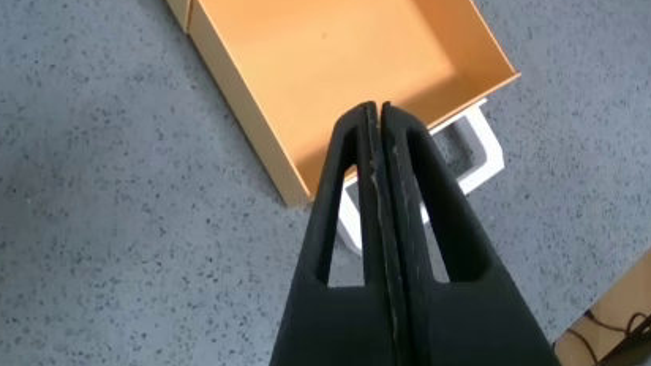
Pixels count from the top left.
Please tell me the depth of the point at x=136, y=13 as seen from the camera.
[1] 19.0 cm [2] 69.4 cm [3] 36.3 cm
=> [3] 36.3 cm
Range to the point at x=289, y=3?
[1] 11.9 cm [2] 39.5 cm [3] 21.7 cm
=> [2] 39.5 cm
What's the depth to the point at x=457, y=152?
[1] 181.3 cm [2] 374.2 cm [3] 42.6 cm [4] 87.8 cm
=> [3] 42.6 cm
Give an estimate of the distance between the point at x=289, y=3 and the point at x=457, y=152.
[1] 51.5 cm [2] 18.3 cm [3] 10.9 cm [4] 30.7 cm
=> [2] 18.3 cm
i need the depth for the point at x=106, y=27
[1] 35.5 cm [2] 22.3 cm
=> [1] 35.5 cm
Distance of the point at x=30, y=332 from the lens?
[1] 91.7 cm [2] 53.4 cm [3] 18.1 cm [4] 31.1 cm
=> [4] 31.1 cm
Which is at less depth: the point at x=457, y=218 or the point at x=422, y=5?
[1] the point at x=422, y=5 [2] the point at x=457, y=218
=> [2] the point at x=457, y=218
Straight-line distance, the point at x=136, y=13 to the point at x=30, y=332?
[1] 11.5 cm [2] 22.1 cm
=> [2] 22.1 cm
